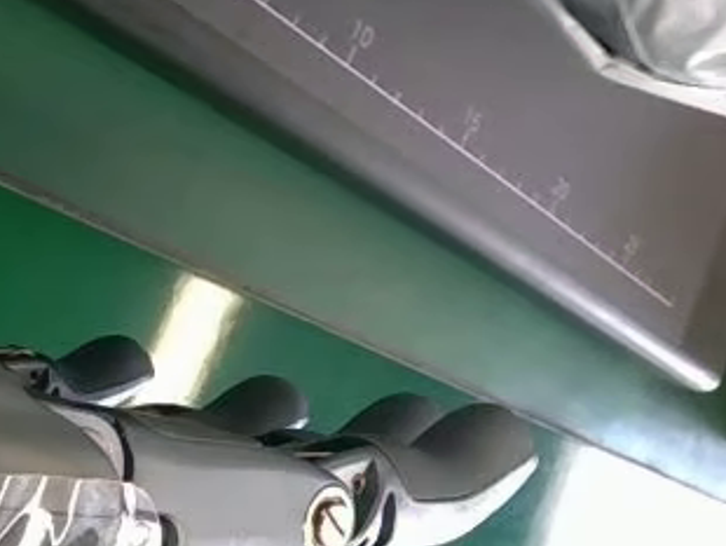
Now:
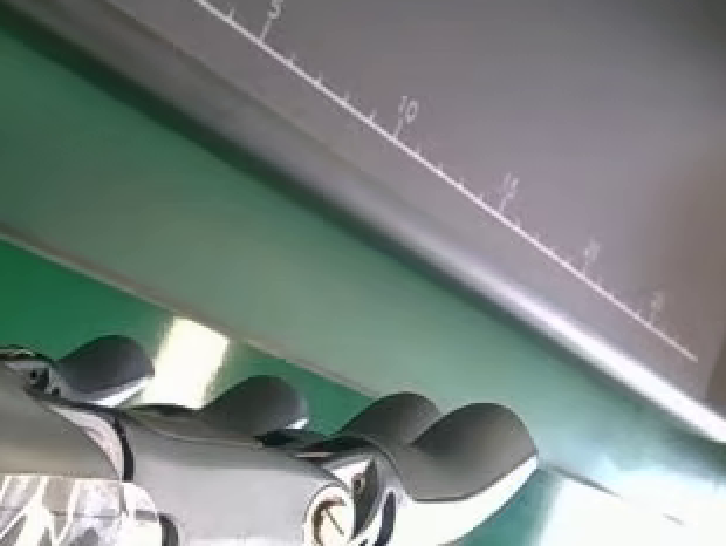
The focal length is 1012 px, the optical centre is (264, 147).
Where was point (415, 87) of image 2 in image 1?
[372, 13]
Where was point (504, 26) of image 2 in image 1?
out of view
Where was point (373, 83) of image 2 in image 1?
[327, 7]
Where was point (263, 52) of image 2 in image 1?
out of view
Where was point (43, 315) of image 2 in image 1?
out of view
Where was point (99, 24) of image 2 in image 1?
out of view
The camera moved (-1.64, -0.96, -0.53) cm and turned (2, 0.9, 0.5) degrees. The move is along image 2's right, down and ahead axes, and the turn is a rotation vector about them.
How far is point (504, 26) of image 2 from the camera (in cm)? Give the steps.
Match in image 1: out of view, so can't triangulate
Depth ≈ 27.5 cm
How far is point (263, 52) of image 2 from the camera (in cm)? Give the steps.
Match in image 1: out of view, so can't triangulate
Depth ≈ 22.3 cm
